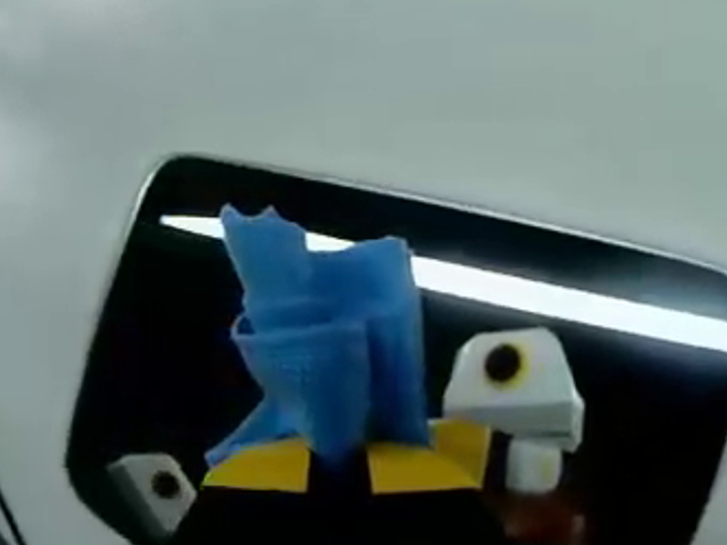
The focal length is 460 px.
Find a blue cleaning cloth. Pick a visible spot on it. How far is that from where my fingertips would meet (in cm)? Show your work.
Where the fingertips would meet: pixel (355, 422), depth ≈ 12.8 cm
Blue cleaning cloth: pixel (328, 330), depth ≈ 9.7 cm
Forward = object depth − fingertip depth = 9.7 − 12.8 = -3.1 cm
Right of the fingertips ≈ -0.9 cm
Down from the fingertips ≈ -3.5 cm
Straight-line distance = √(forward² + right² + down²) = √((-3.1)² + (-0.9)² + (-3.5)²) = 4.8 cm
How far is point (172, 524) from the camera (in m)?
0.14
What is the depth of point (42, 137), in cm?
25.1
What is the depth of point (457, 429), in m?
0.10
